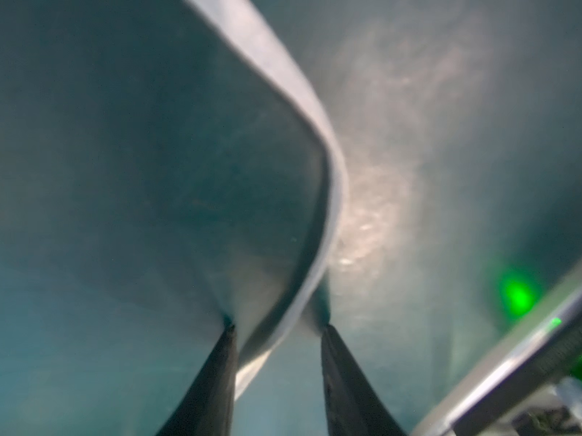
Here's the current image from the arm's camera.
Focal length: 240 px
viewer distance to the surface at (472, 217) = 8 cm
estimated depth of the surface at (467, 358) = 13 cm
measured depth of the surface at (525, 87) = 6 cm
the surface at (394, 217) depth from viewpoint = 8 cm
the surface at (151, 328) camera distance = 9 cm
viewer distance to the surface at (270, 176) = 7 cm
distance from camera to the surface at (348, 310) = 10 cm
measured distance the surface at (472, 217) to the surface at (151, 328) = 12 cm
